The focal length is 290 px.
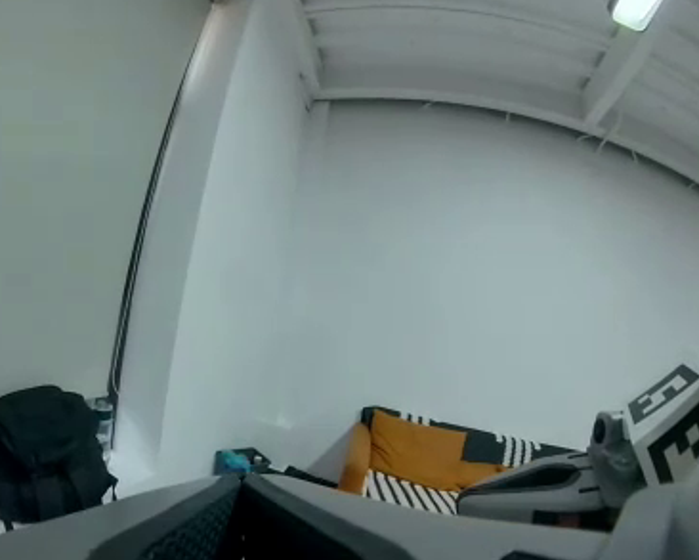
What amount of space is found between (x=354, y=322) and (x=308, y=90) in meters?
1.672

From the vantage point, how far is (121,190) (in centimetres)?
76.5

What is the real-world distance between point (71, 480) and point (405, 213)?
6.812 feet

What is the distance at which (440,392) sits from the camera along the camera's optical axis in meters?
1.674

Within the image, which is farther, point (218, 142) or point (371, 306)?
point (371, 306)

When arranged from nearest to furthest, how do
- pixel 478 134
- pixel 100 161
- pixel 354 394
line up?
pixel 100 161
pixel 354 394
pixel 478 134

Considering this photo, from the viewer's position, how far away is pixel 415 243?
1888 mm

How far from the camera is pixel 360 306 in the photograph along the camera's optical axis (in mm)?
1813

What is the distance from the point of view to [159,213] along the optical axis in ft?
2.979

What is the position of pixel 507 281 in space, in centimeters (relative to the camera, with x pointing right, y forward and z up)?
(95.1, 180.4, 1.2)

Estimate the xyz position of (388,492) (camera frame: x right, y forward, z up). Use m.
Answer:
(0.237, 1.116, -0.907)

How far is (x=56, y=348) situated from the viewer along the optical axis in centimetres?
52.7

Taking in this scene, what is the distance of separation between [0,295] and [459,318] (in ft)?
6.687

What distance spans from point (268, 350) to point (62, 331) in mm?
1207

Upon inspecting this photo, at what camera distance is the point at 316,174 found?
2.040 m

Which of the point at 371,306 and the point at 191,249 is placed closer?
the point at 191,249

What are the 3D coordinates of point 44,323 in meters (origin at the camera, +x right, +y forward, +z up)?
(-0.814, 0.493, -0.084)

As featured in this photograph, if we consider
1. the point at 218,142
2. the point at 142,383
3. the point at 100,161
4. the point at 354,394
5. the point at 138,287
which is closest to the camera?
the point at 100,161

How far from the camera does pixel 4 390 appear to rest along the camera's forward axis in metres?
0.346

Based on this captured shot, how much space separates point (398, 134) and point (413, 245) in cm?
81.9

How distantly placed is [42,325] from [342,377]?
60.86 inches

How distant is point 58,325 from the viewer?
53.8 cm

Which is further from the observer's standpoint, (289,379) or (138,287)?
(289,379)
